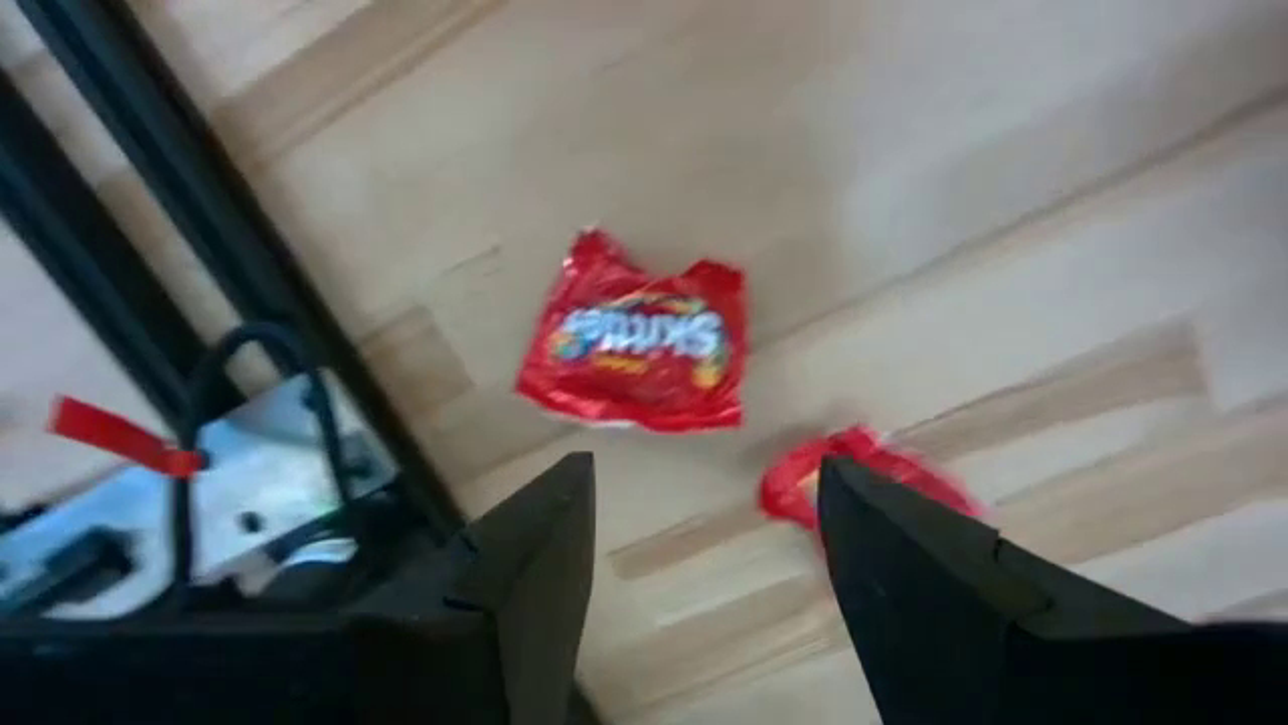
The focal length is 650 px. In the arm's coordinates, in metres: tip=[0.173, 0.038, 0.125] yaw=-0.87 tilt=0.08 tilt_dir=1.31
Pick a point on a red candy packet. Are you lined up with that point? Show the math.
Red candy packet: at (636, 351)
Spot straight below the gripper: (696, 330)
Gap right in the picture ≈ -0.021 m
Gap up in the picture ≈ -0.007 m
Picture right, in the arm's axes = (cos(yaw), sin(yaw)) = (cos(-0.87), sin(-0.87)) = (0.645, -0.764)
Picture up, in the arm's axes = (-sin(yaw), cos(yaw)) = (0.764, 0.645)
Move = gap right × picture right + gap up × picture up = -0.021 × (0.645, -0.764) + (-0.007) × (0.764, 0.645) = (-0.019, 0.012) m
Goal = tip + move = (0.173, 0.038) + (-0.019, 0.012) = (0.154, 0.050) m
Distance to move = √((-0.019)² + 0.012²) = 0.022 m
Lined up (within 0.02 m)? 0.022 ≥ 0.02, so no
